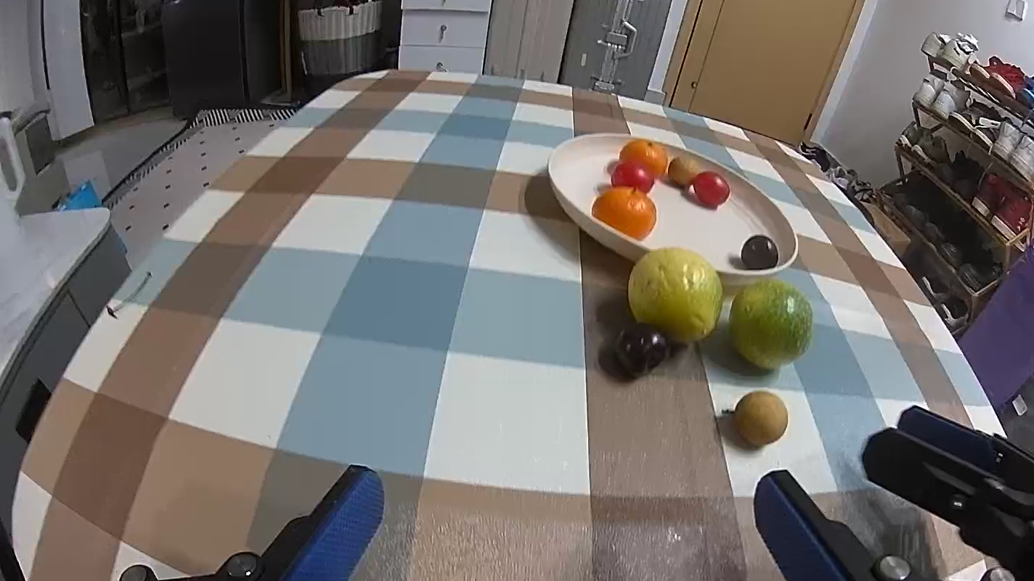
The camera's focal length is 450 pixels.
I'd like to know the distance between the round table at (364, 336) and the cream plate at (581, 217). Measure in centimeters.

14.6cm

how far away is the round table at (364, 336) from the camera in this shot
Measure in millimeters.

203mm

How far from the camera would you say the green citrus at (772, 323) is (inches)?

8.3in

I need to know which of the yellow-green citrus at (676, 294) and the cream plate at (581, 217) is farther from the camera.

the cream plate

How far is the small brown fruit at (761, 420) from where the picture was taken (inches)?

7.5in

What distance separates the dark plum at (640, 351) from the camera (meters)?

0.208m

